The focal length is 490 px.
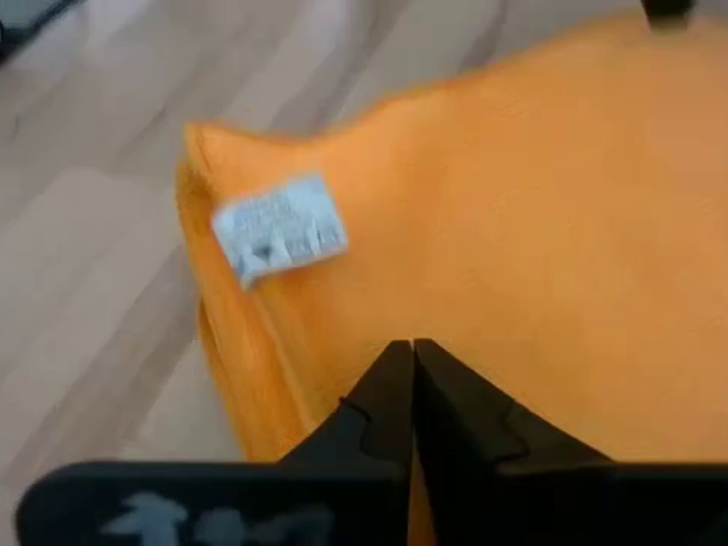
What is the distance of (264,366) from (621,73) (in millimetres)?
153

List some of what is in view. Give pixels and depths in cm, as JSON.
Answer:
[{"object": "small white label", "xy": [278, 229], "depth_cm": 12.2}, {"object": "orange towel", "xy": [558, 241], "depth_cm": 13.5}]

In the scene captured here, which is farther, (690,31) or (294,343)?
(690,31)

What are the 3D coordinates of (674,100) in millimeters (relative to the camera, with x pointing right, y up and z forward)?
(101, 56, 159)

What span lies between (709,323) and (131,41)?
0.875ft

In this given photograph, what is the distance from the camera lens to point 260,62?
21.6 cm

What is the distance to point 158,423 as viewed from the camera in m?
0.127

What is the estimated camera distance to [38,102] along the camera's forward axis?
22.1cm

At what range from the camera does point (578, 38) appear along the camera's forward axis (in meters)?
0.180

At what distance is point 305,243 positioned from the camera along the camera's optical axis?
0.121 metres

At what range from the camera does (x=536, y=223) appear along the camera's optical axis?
0.139m

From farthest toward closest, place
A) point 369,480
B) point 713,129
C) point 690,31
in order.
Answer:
1. point 690,31
2. point 713,129
3. point 369,480

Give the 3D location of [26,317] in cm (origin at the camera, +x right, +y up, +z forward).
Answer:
(-10.6, -1.4, 15.3)

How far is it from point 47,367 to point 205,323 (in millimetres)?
49

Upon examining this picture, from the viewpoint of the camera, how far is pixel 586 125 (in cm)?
15.7

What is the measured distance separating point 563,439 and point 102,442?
0.379ft

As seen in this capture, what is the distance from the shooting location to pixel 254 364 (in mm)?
118

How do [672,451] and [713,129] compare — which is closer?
[672,451]
